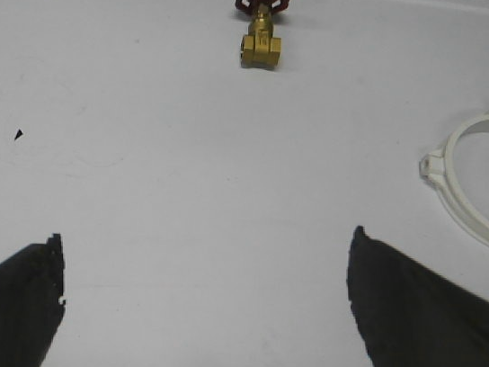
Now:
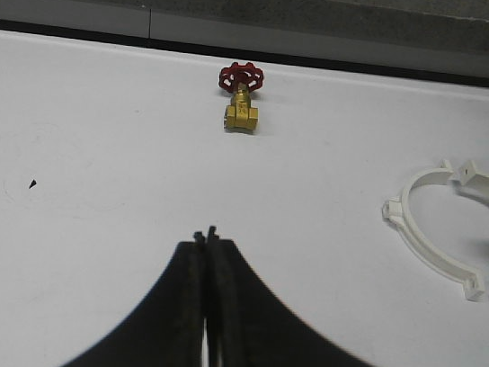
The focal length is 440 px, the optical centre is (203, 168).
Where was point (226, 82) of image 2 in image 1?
[245, 2]
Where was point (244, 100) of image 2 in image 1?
[264, 27]
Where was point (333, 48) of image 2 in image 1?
out of view
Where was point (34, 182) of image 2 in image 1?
[20, 132]
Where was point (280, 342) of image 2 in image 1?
on the gripper
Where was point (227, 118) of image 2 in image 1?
[244, 51]
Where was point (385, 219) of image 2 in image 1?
[422, 176]
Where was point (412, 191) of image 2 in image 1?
[458, 141]
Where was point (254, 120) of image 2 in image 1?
[276, 53]
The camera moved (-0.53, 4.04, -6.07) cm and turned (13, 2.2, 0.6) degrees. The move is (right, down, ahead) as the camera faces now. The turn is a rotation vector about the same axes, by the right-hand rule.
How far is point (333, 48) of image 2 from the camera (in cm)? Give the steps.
Same point in image 1: out of view, so can't triangulate
Estimated depth ~ 55.7 cm
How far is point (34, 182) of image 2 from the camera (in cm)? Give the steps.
Same point in image 1: (20, 132)
Lens distortion: small
Corrected for the turn = (20, 132) rotated by (-13, -2.2, -0.6) degrees = (-2, 235)
Parallax in y = 235 - 182 = 53 px
Pixels from centre = 235 - 168 = 67 px
Depth = (focal length * move down - pixels from centre * move ahead) / parallax = (440 * 4.04 - 67 * (-6.07)) / 53 = (1777.6 - (-406.69)) / 53 = 2184.29 / 53 = 41.2 cm
